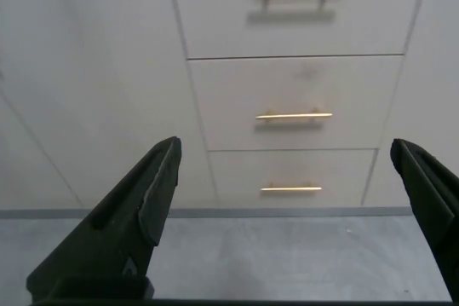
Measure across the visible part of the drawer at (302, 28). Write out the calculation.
Actual span ~ 39.6 cm
Endpoints: (184, 28), (408, 28)
Span in pixels = 408 - 184 = 224 px
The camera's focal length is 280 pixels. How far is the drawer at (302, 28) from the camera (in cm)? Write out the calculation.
Depth = focal length * actual span / span in pixels = 280 * 39.6 / 224 = 49.5 cm
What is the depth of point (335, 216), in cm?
81.7
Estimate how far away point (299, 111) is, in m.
0.601
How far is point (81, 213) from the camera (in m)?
0.833
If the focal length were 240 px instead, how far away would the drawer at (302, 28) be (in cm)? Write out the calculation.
Depth = focal length * actual span / span in pixels = 240 * 39.6 / 224 = 42.4 cm
